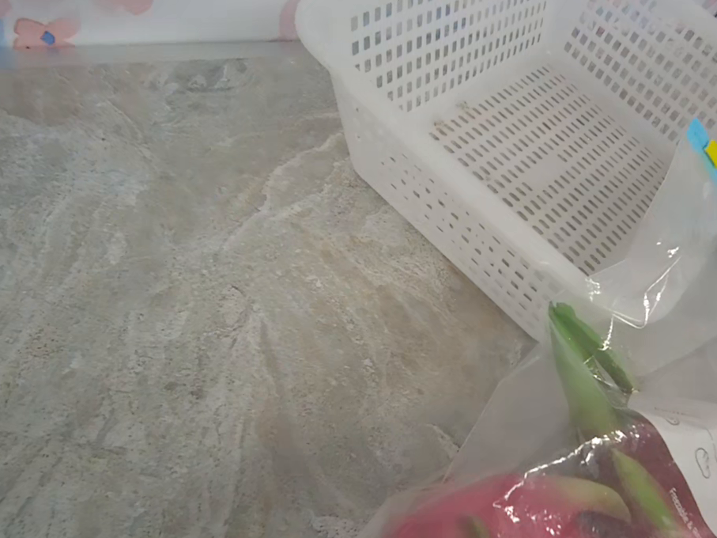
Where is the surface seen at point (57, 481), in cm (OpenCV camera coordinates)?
(-13.0, 9.2, 27.6)

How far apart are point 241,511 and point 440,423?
0.366 ft

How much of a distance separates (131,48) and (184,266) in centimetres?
17.7

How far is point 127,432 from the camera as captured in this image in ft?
0.955

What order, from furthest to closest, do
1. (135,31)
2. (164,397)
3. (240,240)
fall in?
(135,31), (240,240), (164,397)

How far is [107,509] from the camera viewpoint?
271mm

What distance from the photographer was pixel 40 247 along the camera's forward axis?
0.343 meters

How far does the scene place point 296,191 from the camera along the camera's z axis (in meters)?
0.389

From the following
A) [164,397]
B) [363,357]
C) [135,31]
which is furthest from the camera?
[135,31]

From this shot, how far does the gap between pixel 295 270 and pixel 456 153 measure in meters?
0.159

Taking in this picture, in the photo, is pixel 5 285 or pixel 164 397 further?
pixel 5 285

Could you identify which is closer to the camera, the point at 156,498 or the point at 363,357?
the point at 156,498

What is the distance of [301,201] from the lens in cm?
38.5

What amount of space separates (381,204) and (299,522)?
20.6 cm

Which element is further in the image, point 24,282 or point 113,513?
point 24,282

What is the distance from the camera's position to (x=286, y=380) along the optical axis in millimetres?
313

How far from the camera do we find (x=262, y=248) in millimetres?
360

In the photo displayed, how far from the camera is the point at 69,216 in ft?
1.168

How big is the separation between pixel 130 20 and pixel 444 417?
35.1cm

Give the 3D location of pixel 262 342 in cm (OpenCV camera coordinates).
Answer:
(-5.0, 4.1, 32.5)

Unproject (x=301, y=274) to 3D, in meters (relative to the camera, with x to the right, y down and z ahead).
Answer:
(-0.031, 0.005, 0.353)

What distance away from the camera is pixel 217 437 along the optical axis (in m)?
0.293

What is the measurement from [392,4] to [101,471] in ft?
0.985
